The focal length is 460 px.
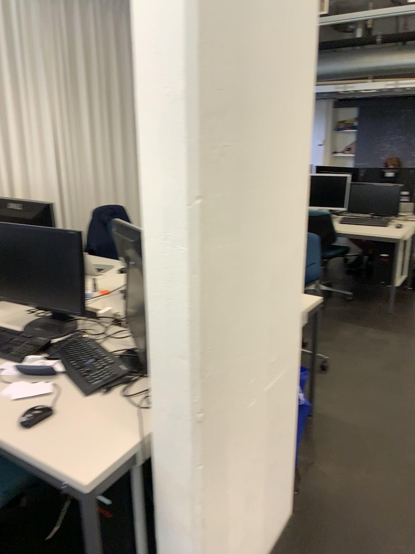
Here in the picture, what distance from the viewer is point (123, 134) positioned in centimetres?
474

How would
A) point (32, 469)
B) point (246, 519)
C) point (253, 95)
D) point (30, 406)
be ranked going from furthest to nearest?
point (246, 519), point (30, 406), point (32, 469), point (253, 95)

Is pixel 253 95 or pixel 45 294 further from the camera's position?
pixel 45 294

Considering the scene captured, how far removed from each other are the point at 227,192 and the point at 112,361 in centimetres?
89

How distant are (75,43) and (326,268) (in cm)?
317

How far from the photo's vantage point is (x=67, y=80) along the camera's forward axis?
4.02 m

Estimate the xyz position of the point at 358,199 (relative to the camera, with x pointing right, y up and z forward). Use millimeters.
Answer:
(1551, 731, 4684)

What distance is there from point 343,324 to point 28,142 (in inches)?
120

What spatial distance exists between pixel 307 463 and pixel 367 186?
3.25 meters

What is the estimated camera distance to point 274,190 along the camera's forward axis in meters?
1.39

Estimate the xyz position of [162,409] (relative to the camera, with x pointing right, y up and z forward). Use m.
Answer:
(-0.12, -0.37, 1.25)

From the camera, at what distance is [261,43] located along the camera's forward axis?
1188 millimetres

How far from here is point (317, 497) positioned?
2080 mm

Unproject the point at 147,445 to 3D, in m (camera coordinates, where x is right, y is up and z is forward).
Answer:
(-0.18, -0.53, 1.39)

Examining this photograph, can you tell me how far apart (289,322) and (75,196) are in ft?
10.3

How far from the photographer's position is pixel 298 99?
56.0 inches

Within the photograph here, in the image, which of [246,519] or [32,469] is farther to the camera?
[246,519]

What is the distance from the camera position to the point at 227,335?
127cm

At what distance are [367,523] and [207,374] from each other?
128 cm

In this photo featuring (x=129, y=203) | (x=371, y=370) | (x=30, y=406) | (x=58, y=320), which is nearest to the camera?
(x=30, y=406)

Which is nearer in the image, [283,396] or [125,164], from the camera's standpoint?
[283,396]

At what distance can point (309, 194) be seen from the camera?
192 inches

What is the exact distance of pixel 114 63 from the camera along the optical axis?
4.49 m
